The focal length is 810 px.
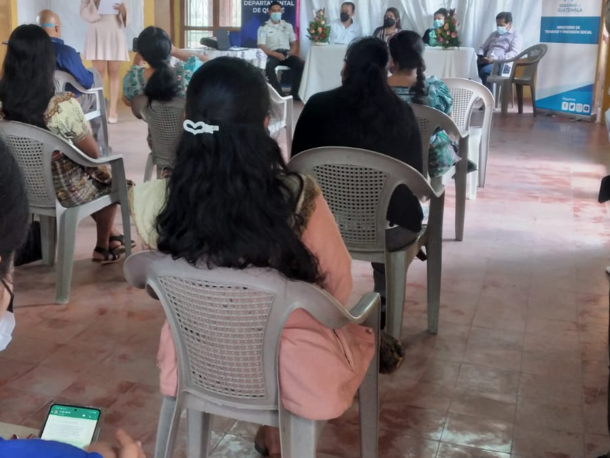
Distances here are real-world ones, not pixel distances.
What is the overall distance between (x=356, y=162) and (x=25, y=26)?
60.7 inches

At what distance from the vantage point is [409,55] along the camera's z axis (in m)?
3.56

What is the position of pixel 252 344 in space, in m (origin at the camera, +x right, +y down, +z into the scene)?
(-0.11, 0.23, 1.63)

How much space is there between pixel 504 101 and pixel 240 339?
779 cm

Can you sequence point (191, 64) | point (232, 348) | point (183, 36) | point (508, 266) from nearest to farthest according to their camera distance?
point (232, 348) < point (508, 266) < point (191, 64) < point (183, 36)

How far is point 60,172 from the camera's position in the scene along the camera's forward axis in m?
3.19

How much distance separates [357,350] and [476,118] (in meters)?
3.79

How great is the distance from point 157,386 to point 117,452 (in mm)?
1719

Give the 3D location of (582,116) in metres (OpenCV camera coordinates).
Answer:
(2.84, -1.17, 8.69)

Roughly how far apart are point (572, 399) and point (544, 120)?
635 centimetres

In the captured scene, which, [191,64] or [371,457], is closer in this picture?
[371,457]

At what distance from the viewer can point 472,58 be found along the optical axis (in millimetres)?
8306

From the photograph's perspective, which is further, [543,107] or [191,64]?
[543,107]

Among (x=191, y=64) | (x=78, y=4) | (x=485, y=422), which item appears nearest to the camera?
(x=485, y=422)

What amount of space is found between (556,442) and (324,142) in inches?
46.2

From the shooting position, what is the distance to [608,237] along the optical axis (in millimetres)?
4430

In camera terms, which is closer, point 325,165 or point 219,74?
point 219,74

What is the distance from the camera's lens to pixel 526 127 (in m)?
8.10

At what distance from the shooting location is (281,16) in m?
9.76

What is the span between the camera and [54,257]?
3.79 meters

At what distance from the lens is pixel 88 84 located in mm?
5165

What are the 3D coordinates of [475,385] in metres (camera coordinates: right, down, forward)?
(0.54, 0.50, 2.71)

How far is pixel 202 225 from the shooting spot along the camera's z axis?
157 cm
